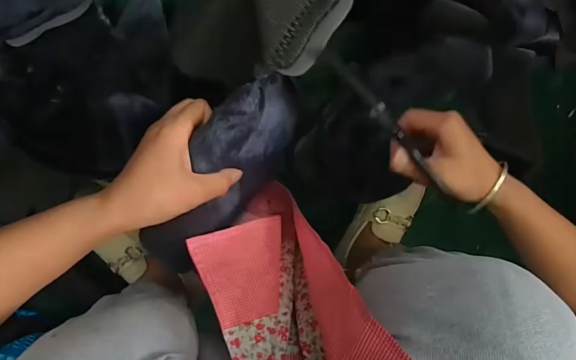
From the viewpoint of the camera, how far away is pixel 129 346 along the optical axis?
0.777 feet

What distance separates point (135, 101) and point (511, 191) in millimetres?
364

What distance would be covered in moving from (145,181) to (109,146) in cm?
14.5

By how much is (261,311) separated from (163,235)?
0.11 metres

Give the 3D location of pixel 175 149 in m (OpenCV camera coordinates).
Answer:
(-0.083, -0.022, 0.296)

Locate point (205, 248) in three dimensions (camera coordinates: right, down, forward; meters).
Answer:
(-0.068, 0.059, 0.342)

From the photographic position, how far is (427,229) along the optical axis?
726mm

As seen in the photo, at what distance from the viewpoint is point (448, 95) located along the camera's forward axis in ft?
1.72

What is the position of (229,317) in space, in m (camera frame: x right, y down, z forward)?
(-0.045, 0.110, 0.315)

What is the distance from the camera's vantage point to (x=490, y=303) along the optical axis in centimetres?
21.2

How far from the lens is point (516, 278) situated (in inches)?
9.19

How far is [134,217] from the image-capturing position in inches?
11.06

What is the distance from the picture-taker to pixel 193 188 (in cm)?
29.9

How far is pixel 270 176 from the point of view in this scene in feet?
1.35

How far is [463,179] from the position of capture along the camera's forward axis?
0.33 m
